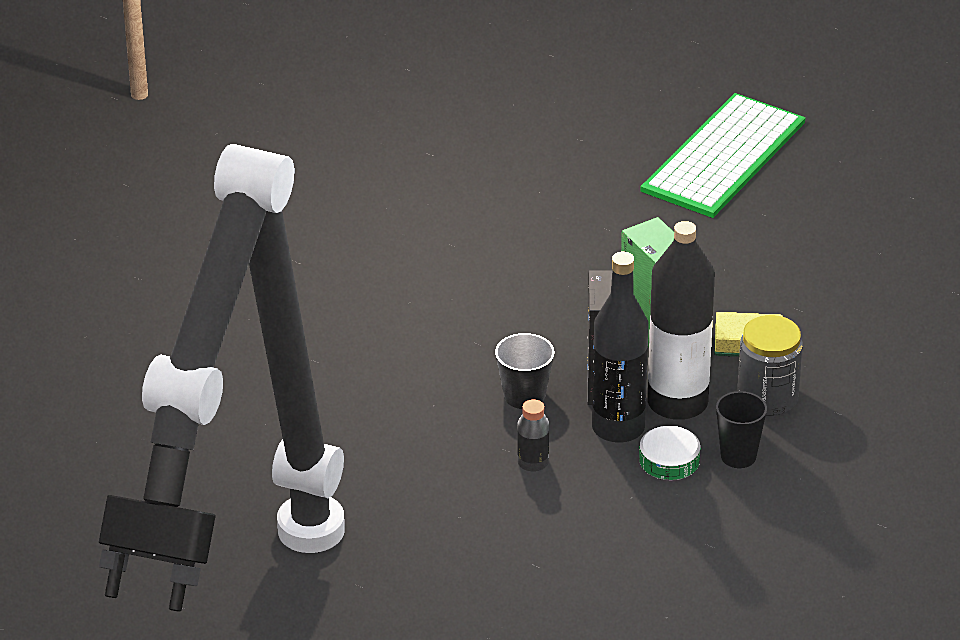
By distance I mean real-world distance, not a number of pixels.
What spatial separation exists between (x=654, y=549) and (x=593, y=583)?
10.8 cm

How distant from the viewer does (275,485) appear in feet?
14.818

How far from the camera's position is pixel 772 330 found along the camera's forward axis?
4584mm

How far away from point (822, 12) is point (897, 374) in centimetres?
95.6

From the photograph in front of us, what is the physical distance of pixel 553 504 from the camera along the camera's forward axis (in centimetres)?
448.3

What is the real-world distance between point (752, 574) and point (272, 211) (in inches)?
35.47

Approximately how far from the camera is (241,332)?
188.29 inches

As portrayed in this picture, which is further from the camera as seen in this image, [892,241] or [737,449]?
[892,241]

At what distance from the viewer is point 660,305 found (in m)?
4.510

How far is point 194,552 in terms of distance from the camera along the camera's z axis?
3.857m

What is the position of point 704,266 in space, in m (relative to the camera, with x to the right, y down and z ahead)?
(0.312, -0.074, 4.485)

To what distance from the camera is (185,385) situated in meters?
3.890

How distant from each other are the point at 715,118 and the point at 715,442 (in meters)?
0.777

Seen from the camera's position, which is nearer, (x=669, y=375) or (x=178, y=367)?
(x=178, y=367)

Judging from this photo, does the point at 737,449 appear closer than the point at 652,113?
Yes

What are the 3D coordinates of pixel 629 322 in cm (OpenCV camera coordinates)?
(20.7, 0.3, 446.2)

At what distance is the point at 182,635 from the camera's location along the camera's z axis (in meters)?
4.284
